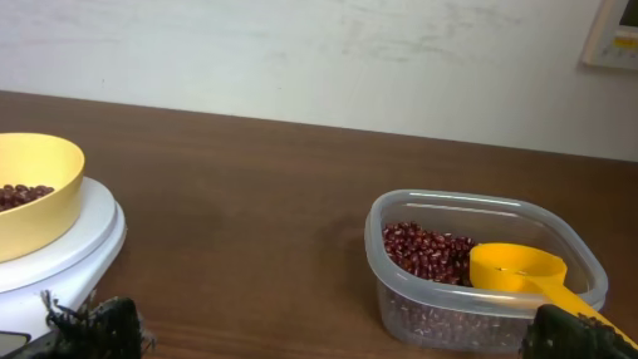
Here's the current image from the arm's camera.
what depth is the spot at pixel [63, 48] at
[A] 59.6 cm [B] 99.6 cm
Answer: [A]
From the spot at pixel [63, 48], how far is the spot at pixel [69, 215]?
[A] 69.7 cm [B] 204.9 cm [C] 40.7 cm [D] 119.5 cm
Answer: [C]
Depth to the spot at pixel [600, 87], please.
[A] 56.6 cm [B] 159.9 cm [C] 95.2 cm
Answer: [A]
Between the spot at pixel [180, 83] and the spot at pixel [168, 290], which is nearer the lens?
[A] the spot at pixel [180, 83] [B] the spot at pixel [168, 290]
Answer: [B]
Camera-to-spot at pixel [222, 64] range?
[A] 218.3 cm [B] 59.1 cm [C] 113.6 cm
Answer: [B]
